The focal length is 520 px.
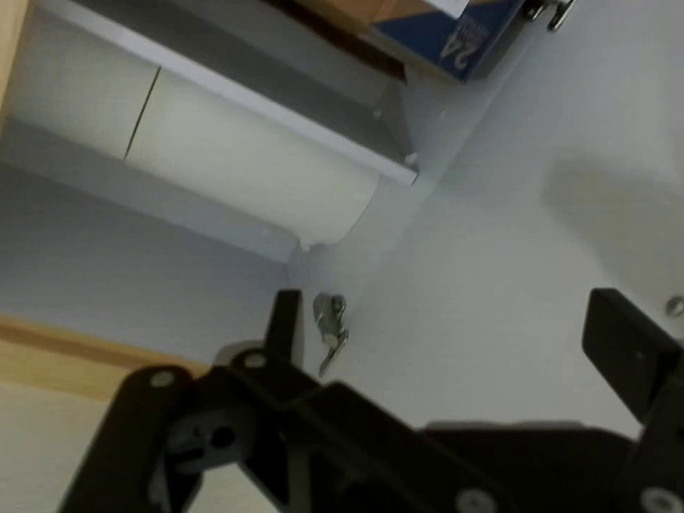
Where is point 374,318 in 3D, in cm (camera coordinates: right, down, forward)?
(3.3, 6.4, 53.9)

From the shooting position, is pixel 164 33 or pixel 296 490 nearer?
pixel 296 490

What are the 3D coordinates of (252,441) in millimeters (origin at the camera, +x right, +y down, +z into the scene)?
(-20, 42, 118)

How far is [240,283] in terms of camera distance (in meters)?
0.735

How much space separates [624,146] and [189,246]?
57.9 cm

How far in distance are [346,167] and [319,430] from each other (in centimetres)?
55.1

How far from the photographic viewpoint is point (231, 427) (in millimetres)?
116

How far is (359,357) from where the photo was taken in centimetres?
54.0

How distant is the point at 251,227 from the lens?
0.791m

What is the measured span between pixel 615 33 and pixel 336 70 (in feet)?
1.308

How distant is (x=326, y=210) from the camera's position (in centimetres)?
65.2

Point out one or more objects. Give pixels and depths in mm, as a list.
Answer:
- hinge (329,327): 592 mm

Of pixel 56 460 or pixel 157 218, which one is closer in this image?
pixel 56 460

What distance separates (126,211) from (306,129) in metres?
0.350

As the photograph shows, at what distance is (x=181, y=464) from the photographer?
0.358ft

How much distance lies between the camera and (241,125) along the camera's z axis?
59.0cm

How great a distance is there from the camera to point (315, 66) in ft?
2.289

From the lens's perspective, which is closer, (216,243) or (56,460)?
(56,460)
